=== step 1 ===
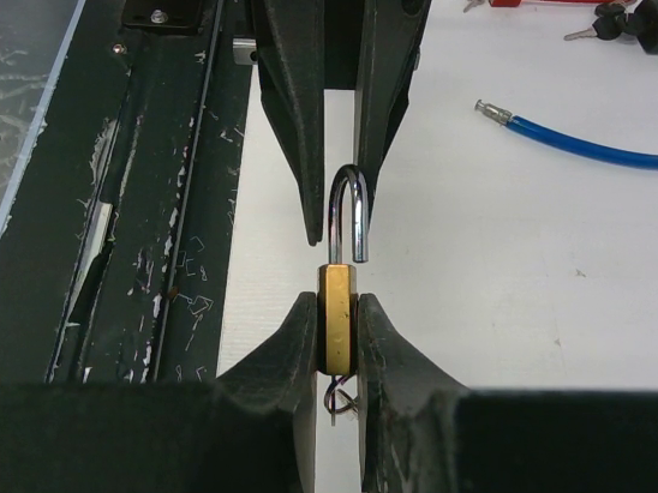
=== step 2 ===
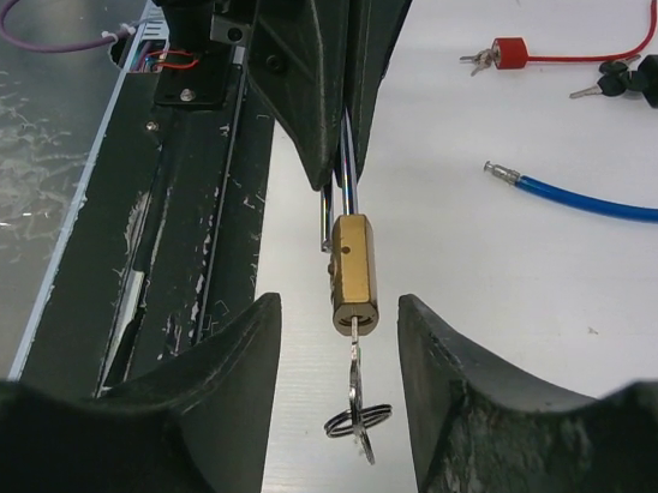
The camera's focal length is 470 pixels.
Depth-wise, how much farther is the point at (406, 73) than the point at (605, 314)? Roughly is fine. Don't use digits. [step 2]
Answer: fourteen centimetres
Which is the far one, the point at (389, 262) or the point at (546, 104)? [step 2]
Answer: the point at (546, 104)
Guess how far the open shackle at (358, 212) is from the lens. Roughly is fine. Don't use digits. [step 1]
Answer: sixteen centimetres
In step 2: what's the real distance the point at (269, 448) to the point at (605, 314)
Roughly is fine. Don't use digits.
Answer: twenty-eight centimetres
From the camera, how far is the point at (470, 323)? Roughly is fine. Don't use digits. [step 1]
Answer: thirty-three centimetres
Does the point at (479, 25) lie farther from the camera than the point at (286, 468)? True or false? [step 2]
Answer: true
